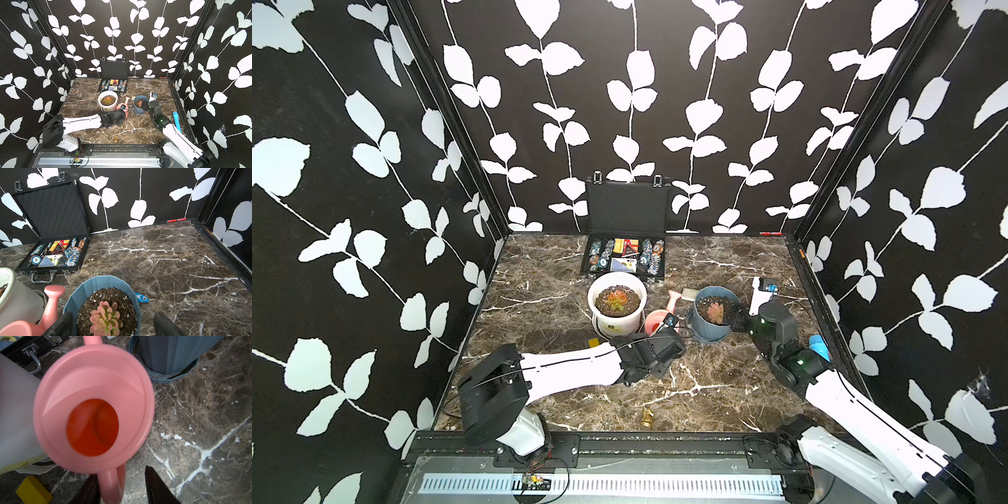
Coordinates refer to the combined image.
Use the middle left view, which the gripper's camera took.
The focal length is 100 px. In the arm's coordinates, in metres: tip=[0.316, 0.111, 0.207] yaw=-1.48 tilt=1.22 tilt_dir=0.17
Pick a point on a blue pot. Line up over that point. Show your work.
Blue pot: pixel (73, 301)
Going straight down, the gripper lands at: (125, 335)
Offset right in the image ≈ -0.095 m
Offset up in the image ≈ 0.048 m
Image right, in the arm's axes = (cos(yaw), sin(yaw)) = (cos(-1.48), sin(-1.48)) = (0.091, -0.996)
Image up, in the arm's axes = (-sin(yaw), cos(yaw)) = (0.996, 0.091)
Move = offset right · image right + offset up · image up = -0.095 · (0.091, -0.996) + 0.048 · (0.996, 0.091) = (0.039, 0.099) m
Target = tip + move = (0.316, 0.111) + (0.039, 0.099) = (0.355, 0.210) m
Length of the move = √(0.039² + 0.099²) = 0.106 m
Lined up before moving (within 0.02 m)? 0.106 ≥ 0.02, so no
